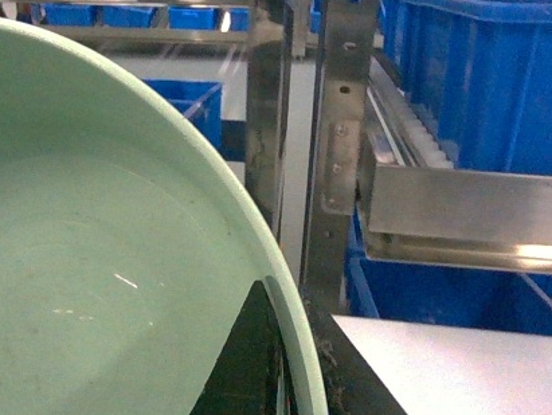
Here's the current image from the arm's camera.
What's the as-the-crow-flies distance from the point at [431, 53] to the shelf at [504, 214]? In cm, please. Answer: Around 27.9 cm.
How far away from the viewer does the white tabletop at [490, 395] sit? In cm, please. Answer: Roughly 54.3 cm.
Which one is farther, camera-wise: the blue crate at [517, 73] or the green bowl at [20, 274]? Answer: The blue crate is further away.
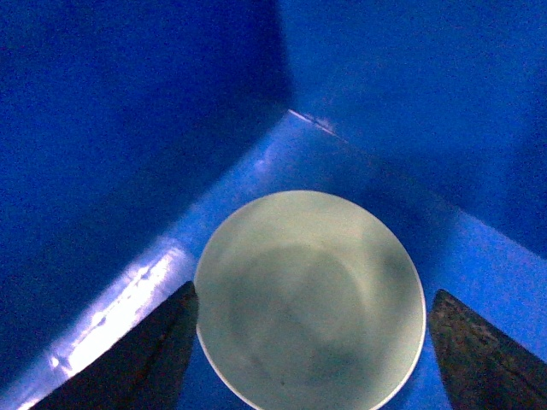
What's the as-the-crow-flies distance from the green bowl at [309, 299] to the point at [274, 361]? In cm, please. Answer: Around 4.4 cm.
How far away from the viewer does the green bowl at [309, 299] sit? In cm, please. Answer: Roughly 22.4 cm.
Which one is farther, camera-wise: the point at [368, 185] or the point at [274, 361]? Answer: The point at [368, 185] is further away.
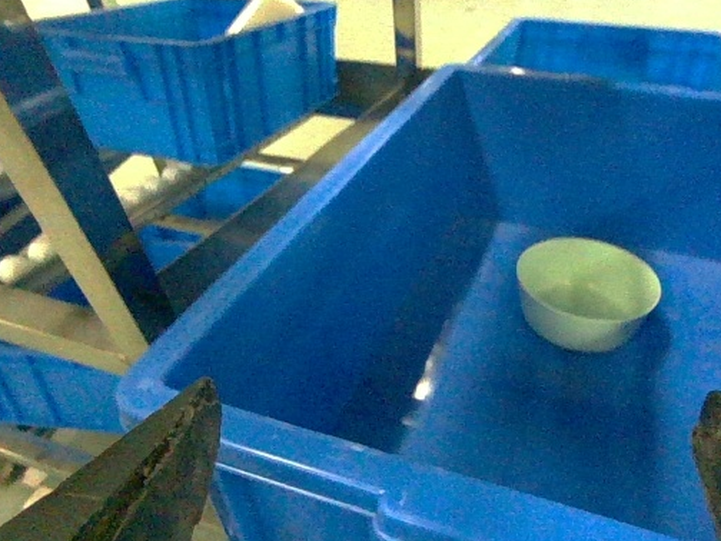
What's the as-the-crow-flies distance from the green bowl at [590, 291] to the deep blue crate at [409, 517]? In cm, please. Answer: Around 41.7 cm.
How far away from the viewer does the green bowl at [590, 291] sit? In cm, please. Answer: Roughly 53.3 cm.
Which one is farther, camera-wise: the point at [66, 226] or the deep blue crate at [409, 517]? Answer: The point at [66, 226] is further away.
